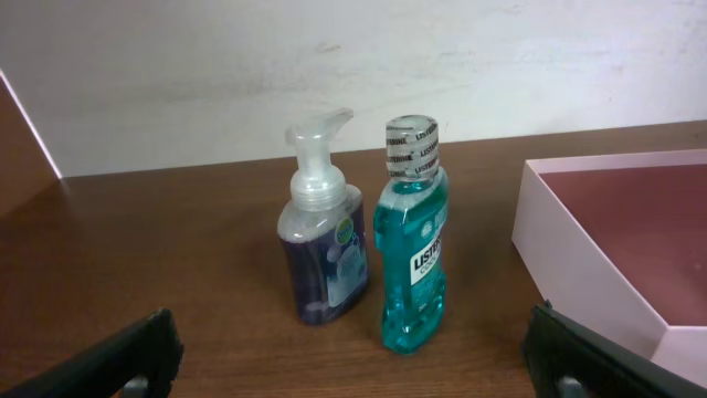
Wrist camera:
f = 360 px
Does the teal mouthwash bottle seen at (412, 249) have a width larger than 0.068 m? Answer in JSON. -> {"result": false}
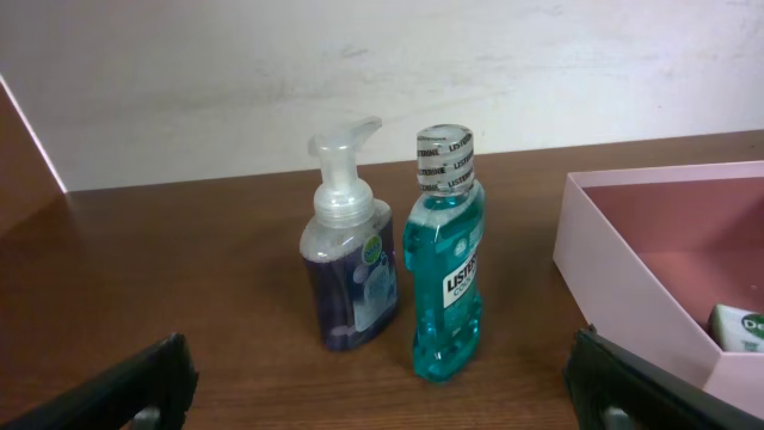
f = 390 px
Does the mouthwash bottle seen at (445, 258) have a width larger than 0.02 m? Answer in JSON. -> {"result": true}
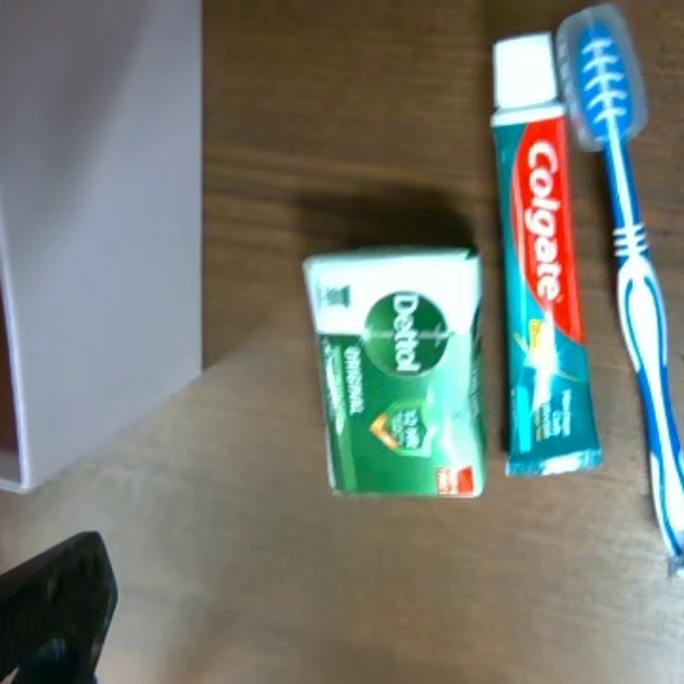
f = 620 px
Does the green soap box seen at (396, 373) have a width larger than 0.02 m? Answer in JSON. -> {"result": true}
